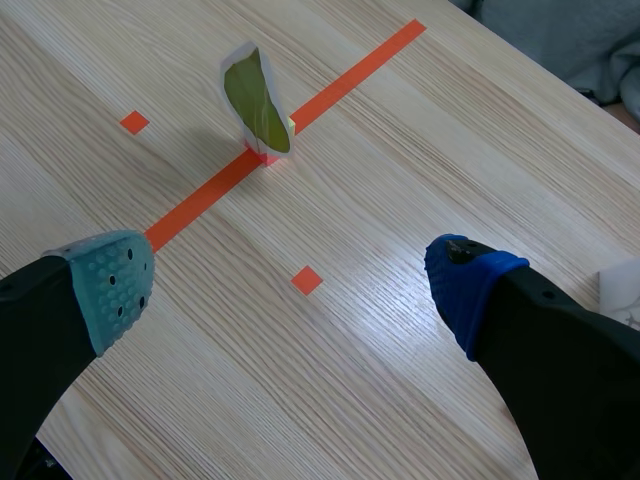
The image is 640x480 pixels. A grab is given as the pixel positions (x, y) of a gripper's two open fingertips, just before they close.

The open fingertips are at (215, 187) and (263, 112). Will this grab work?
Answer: No

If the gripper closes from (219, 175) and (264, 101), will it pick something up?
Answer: No

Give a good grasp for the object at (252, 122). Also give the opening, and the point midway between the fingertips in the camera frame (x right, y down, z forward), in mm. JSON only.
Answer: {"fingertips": [[225, 119], [286, 65]], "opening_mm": 76, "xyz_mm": [-56, -119, 318]}

